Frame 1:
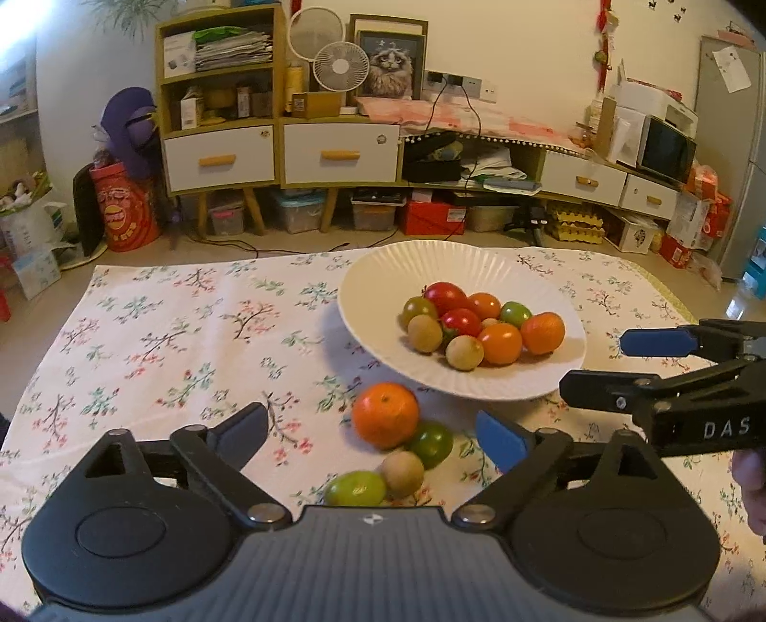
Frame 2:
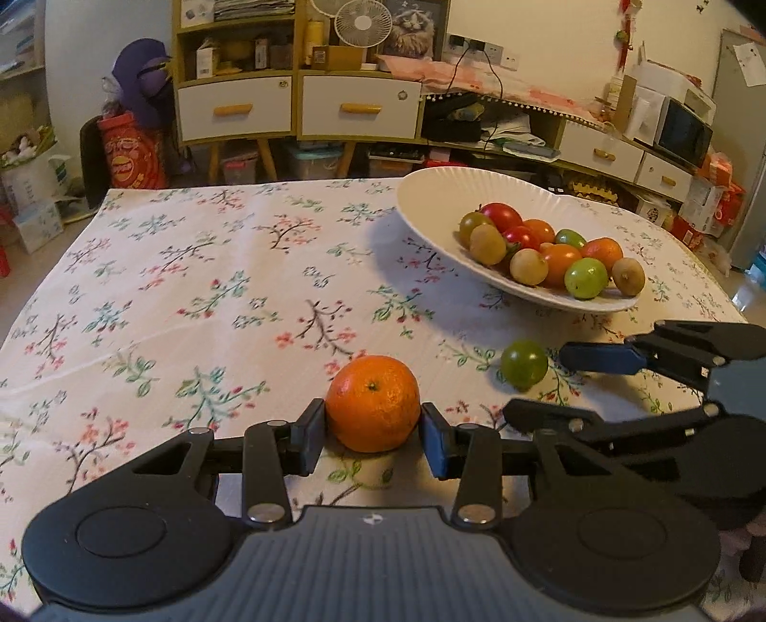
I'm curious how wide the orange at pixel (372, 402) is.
The orange at pixel (372, 402): about 3.8 centimetres.
